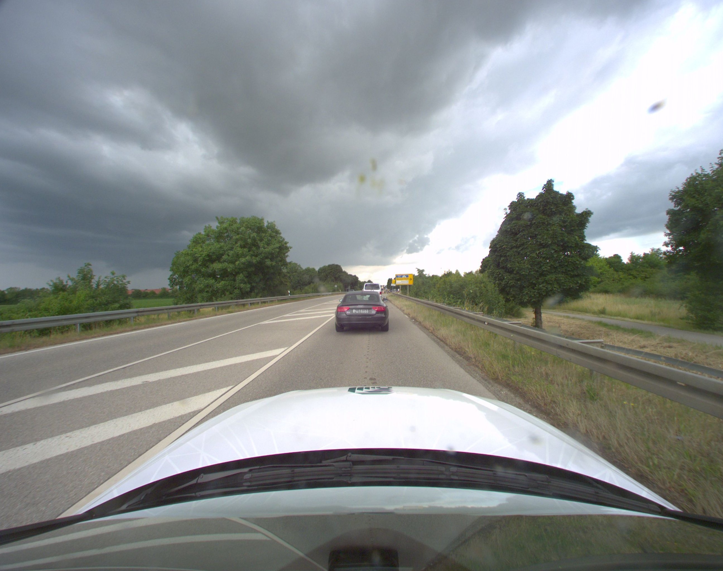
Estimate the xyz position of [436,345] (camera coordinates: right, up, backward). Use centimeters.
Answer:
(182, -156, -701)

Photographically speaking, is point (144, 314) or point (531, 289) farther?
point (531, 289)

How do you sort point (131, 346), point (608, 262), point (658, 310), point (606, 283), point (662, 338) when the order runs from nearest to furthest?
point (131, 346), point (662, 338), point (658, 310), point (606, 283), point (608, 262)

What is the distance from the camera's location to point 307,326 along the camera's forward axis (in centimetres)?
1082

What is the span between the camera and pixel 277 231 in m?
30.8

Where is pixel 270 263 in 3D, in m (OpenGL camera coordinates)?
(-9.58, 2.01, -27.13)

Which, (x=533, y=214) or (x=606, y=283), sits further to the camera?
(x=606, y=283)

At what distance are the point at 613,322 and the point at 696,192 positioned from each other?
29.4 ft

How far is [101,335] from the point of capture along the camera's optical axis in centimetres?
895

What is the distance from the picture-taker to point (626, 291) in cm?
4173

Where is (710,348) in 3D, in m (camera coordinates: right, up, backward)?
(11.21, -2.08, -8.83)

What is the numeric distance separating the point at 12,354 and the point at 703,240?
2600cm

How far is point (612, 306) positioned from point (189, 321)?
125 ft

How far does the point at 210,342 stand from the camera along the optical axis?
7.66 metres

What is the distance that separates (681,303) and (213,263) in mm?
39273

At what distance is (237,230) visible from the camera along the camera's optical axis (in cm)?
2696

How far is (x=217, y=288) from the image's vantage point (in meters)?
25.0

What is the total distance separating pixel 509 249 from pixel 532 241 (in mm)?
1190

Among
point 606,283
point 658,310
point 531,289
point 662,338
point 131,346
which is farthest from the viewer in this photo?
point 606,283

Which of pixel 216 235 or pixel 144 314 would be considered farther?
pixel 216 235

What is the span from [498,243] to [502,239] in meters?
0.34

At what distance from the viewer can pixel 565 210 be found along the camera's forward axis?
47.5ft

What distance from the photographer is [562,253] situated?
13901mm
